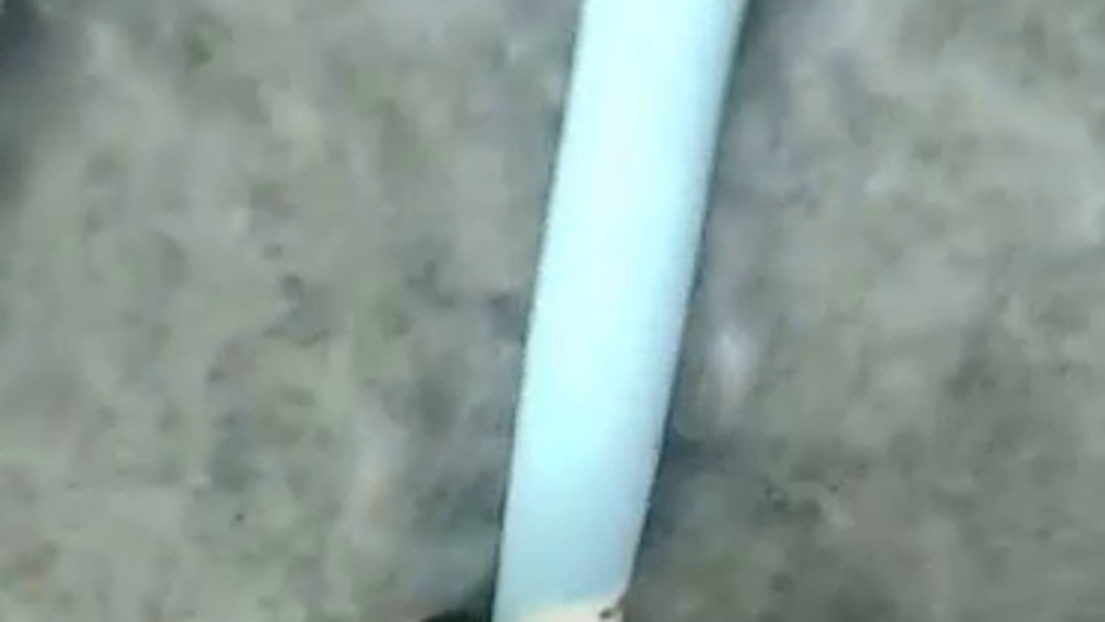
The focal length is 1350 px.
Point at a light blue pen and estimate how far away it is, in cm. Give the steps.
Location: (638, 242)
Edges: (518, 431), (659, 453)
Apparent size = √((659 - 518)² + (453 - 431)²) = 143 px
True size ≈ 1.1 cm
Distance from the camera = focal length × true size / apparent size = 1350 × 1.1 / 143 = 10.4 cm
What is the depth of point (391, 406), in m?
0.109
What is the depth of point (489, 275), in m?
0.103
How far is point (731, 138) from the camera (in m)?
0.098
